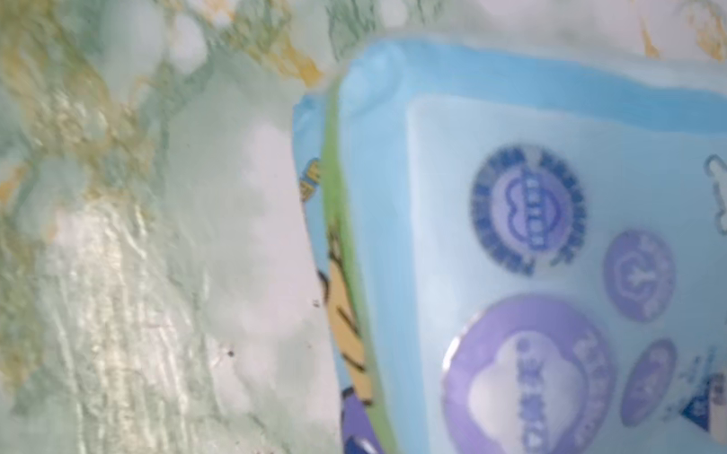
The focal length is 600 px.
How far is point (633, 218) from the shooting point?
7.3 centimetres

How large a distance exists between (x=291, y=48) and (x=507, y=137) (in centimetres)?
12.8

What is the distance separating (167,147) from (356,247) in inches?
4.85

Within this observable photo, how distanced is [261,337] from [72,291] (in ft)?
0.167

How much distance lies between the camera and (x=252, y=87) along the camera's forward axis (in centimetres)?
18.6

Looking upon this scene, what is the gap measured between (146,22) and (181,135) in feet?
0.097

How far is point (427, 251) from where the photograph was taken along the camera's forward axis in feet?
0.224

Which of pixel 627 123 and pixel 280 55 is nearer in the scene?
pixel 627 123

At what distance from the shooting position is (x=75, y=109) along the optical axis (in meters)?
0.185

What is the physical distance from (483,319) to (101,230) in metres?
0.144

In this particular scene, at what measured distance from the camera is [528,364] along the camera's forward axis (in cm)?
6.6

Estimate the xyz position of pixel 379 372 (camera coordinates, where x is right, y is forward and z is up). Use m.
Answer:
(0.003, 0.074, -0.017)

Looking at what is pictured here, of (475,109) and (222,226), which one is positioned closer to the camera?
(475,109)

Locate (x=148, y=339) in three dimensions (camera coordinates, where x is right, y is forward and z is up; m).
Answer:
(-0.058, 0.182, -0.030)

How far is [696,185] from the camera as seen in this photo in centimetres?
7.8

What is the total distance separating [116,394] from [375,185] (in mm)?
138

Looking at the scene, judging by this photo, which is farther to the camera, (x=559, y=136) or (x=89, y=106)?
(x=89, y=106)

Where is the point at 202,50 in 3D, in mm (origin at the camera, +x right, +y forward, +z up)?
(-42, 186, 45)

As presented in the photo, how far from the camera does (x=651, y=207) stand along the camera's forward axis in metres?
0.074

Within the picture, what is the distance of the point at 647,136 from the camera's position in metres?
0.075

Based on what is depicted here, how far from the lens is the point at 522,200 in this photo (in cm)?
6.8
